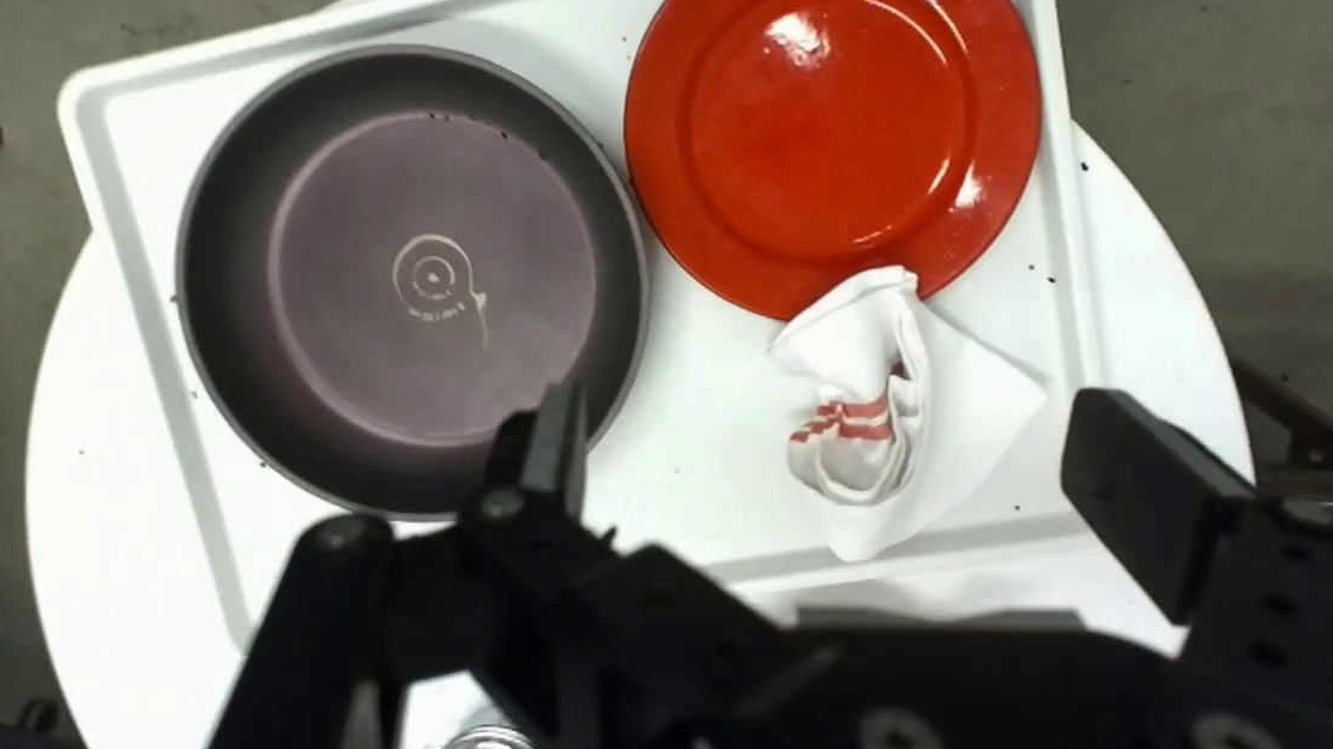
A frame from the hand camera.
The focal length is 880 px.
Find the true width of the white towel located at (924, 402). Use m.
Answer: The white towel located at (924, 402): about 0.171 m.
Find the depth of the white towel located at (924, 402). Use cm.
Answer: Close to 52.2 cm.
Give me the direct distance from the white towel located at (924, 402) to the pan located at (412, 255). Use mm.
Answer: Looks like 351 mm.
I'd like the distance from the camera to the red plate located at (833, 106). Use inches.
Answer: 21.8 in or so.
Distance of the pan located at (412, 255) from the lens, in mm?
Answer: I'd estimate 607 mm.
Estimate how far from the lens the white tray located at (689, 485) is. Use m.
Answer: The camera is 0.629 m from the white tray located at (689, 485).
